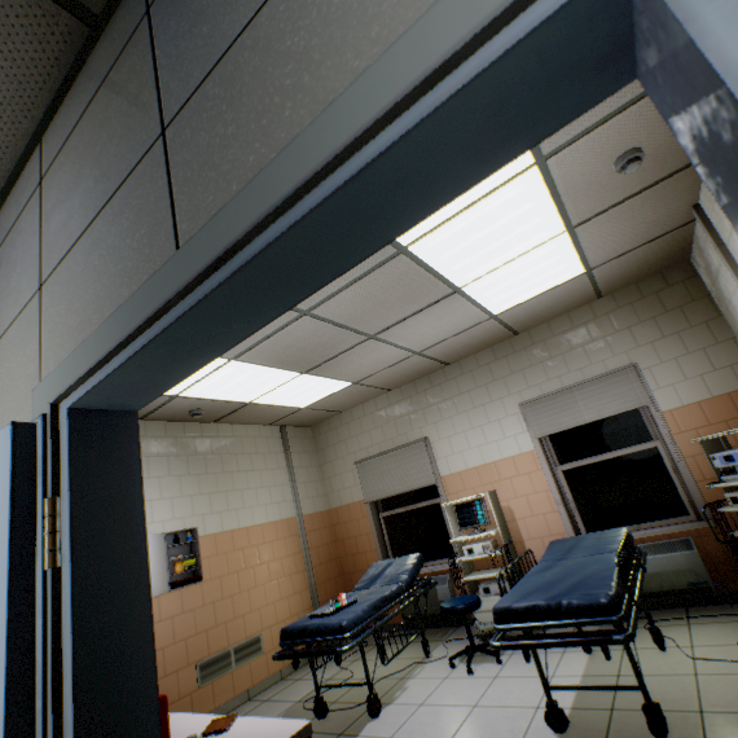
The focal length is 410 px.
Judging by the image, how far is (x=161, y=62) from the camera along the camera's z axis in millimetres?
1129

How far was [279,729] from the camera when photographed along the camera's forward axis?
1.65 meters

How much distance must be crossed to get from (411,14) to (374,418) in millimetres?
6056

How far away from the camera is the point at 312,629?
3.55 metres

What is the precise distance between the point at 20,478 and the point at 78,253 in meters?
0.69

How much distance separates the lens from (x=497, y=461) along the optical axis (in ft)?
17.6

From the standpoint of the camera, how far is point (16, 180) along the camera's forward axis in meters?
1.82

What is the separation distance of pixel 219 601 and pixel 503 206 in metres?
5.04

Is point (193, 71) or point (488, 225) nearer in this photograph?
point (193, 71)

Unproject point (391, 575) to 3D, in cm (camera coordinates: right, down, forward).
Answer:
(26, 244, 482)

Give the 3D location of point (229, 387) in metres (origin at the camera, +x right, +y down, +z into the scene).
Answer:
(-1.57, 0.22, 4.64)

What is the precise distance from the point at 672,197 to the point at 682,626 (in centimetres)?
369

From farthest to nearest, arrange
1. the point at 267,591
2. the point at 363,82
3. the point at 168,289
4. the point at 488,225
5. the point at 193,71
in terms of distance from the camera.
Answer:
1. the point at 267,591
2. the point at 488,225
3. the point at 193,71
4. the point at 168,289
5. the point at 363,82

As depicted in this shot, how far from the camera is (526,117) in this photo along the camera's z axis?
25.3 inches

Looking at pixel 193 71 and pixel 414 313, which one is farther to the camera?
pixel 414 313

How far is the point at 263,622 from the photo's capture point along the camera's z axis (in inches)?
201

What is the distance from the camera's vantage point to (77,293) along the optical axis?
1.26 meters

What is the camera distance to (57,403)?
1.20 meters

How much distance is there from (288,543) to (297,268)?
583 centimetres

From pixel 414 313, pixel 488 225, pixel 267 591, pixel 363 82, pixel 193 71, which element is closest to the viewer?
pixel 363 82

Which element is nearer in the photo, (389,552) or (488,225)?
(488,225)

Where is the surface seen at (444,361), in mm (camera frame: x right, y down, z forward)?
(1046, -87, 5775)

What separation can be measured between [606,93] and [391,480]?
5873 millimetres
